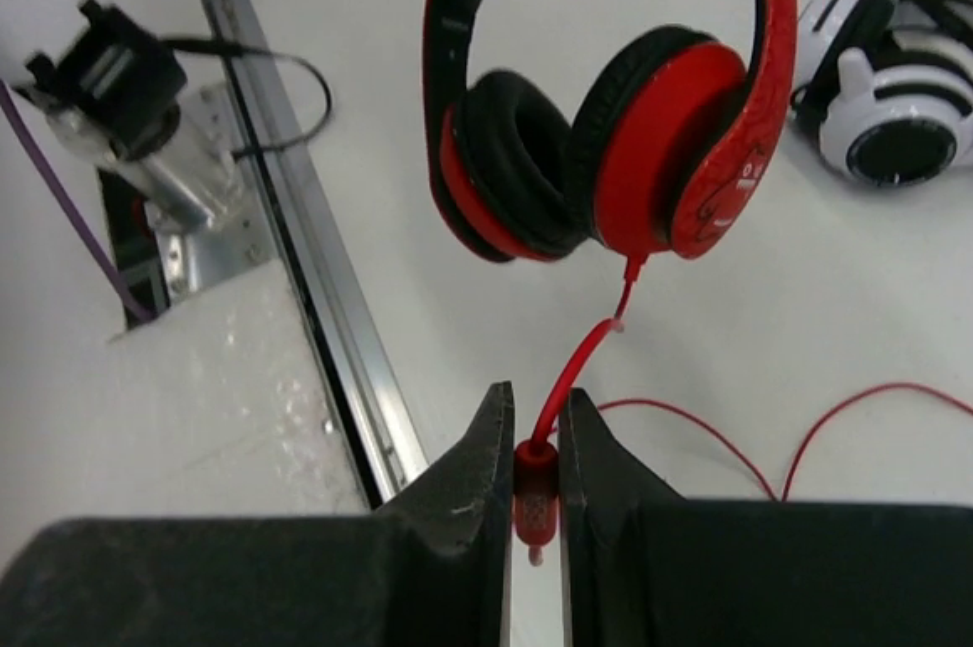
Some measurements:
When the black ear cushion at x=655, y=49 is dragged toward the photo's centre, which side of it leads, right or left?
Answer:
Left
Gust hitting the red ear cup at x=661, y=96 on its centre-facing side: would it move right or left in the photo?
Answer:
Right
